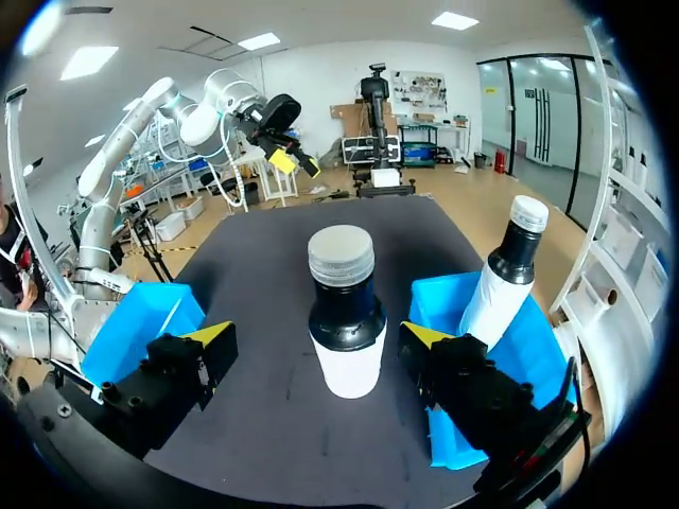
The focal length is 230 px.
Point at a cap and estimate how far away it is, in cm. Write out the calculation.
Pixel: (341, 249)
Edges: (309, 256), (373, 256)
Size in the image = 373 - 309 = 64 px
Actual size: about 3.8 cm
Distance = focal length * actual size / size in the image = 230 * 3.8 / 64 = 13.7 cm
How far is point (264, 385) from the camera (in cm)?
24.2
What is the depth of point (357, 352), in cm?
15.2
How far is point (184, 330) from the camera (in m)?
0.278
